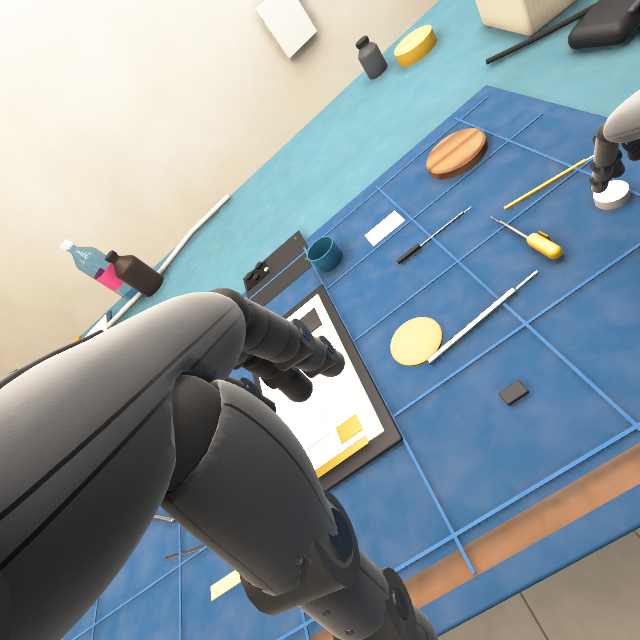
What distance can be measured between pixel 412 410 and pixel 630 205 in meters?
0.400

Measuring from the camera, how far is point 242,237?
1255mm

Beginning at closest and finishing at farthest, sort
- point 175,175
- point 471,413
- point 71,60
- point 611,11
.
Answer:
point 471,413 < point 611,11 < point 71,60 < point 175,175

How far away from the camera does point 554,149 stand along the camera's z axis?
26.40 inches

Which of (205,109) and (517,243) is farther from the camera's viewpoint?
(205,109)

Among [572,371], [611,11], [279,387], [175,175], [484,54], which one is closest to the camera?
[279,387]

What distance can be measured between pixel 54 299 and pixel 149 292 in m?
0.938

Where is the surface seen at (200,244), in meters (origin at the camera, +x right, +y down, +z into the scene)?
(-0.427, -0.270, 1.440)

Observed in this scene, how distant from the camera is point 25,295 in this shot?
1.977 metres

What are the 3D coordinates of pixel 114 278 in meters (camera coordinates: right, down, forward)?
(-0.732, -0.148, 1.437)

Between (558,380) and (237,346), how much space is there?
0.475m

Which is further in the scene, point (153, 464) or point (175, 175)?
point (175, 175)

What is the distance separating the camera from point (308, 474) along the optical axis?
0.095 meters

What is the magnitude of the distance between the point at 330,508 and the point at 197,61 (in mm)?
1911

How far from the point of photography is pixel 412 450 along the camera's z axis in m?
0.537

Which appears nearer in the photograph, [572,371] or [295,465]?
[295,465]

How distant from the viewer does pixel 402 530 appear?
48.9cm

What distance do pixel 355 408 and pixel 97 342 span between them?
21.97 inches

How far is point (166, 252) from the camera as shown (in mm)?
2041

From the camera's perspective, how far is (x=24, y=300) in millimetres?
1990

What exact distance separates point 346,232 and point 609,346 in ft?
1.871

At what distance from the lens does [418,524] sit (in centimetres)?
48.2

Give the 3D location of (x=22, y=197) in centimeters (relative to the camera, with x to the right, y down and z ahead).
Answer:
(-127.0, -52.3, 172.2)
